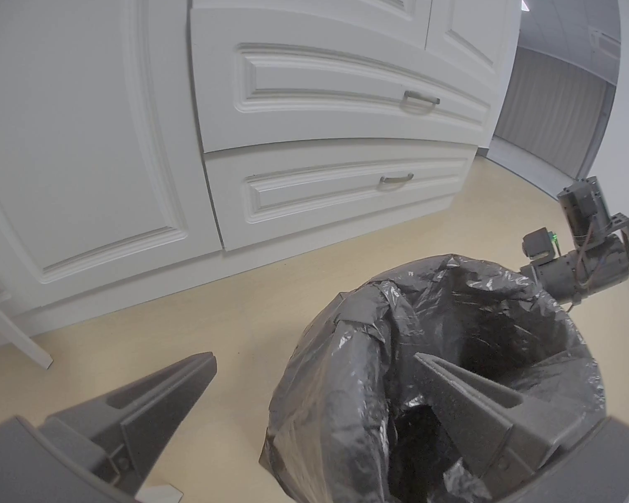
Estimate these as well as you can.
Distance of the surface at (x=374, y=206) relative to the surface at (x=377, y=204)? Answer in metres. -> 0.011
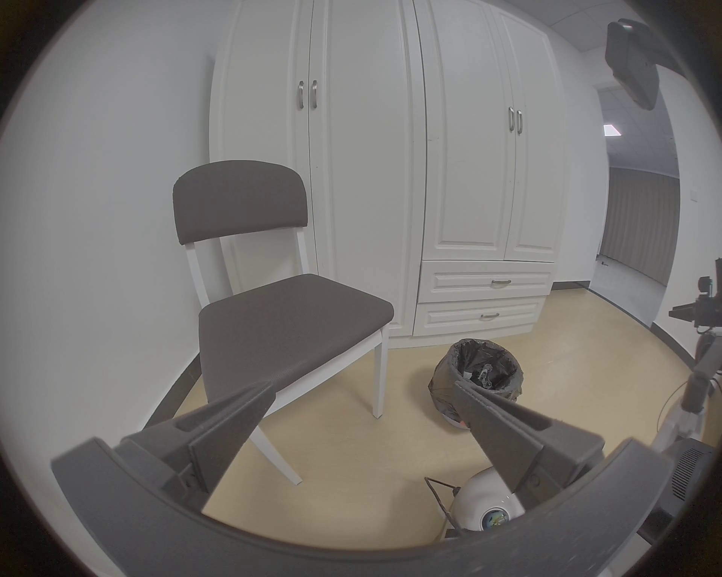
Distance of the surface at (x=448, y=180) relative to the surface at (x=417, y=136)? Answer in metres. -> 0.191
